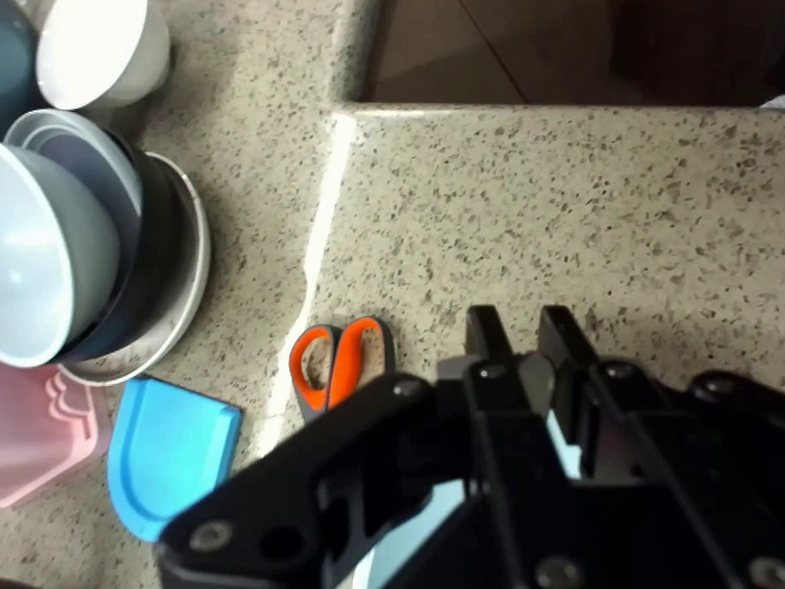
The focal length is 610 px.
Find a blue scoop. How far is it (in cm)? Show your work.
Location: (177, 426)
Edge pixels: (148, 541), (186, 390)
Size in pixels = √((186 - 148)² + (541 - 390)²) = 156 px
Actual size ≈ 10.2 cm
Depth = focal length × actual size / size in pixels = 610 × 10.2 / 156 = 39.9 cm
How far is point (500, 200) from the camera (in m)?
0.352
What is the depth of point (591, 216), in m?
0.325
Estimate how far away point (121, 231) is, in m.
0.398
